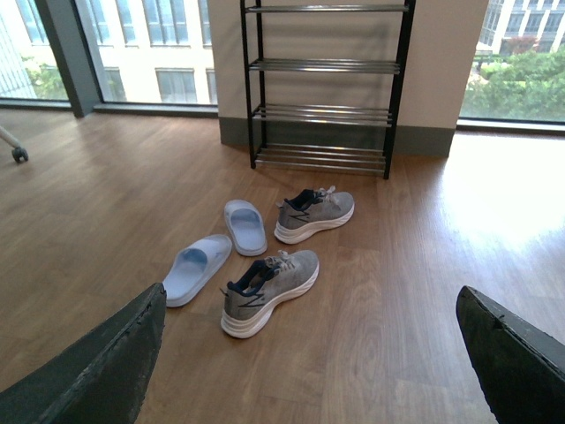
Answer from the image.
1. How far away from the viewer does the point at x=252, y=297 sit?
697mm.
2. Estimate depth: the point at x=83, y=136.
1648mm.
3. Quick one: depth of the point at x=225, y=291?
783mm.
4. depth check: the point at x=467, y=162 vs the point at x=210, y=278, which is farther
The point at x=467, y=162.
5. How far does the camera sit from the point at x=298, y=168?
1331mm.
